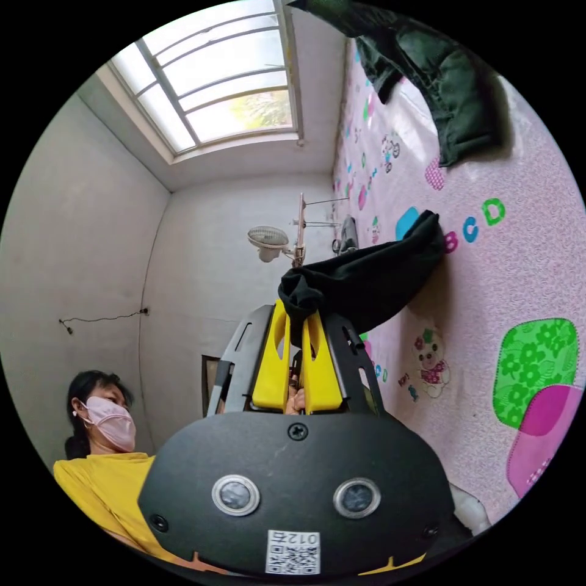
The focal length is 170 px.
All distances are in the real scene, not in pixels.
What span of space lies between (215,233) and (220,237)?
0.09 meters

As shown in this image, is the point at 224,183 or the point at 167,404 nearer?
the point at 167,404

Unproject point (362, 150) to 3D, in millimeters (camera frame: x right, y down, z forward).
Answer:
(312, -676, 570)

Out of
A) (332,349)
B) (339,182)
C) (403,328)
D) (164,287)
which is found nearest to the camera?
(332,349)

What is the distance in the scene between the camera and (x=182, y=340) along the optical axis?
56.74 inches

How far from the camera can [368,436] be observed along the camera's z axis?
4.1cm

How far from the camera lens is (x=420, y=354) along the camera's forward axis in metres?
0.26

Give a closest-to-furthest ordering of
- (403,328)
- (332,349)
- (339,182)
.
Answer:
1. (332,349)
2. (403,328)
3. (339,182)

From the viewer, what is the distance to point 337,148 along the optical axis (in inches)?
48.47

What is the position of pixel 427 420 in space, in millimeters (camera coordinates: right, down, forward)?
(218, 200, 185)

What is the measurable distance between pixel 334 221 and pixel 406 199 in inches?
48.91

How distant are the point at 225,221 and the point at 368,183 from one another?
1.47m

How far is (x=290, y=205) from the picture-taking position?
5.124ft

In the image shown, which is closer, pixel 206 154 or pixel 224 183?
pixel 206 154

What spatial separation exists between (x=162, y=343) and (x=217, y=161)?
79.99 inches

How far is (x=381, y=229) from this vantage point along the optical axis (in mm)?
472

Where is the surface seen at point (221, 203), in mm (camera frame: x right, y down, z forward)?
(-802, -1042, 1617)

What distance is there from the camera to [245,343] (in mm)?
80

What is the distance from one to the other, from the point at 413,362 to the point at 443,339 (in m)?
0.09

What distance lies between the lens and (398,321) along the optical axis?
357mm

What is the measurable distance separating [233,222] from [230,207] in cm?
21.7

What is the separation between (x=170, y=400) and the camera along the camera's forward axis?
1.36m

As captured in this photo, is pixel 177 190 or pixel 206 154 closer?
pixel 206 154
